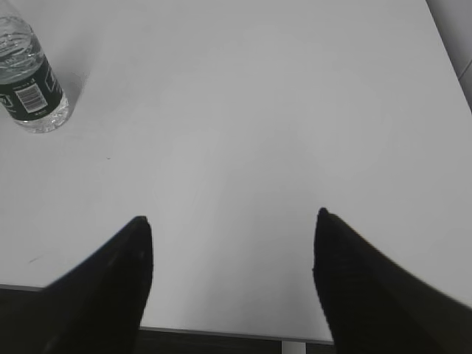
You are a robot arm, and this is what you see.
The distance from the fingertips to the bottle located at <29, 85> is 327mm.
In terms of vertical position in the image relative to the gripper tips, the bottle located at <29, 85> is further up.
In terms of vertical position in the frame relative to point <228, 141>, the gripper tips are further down.
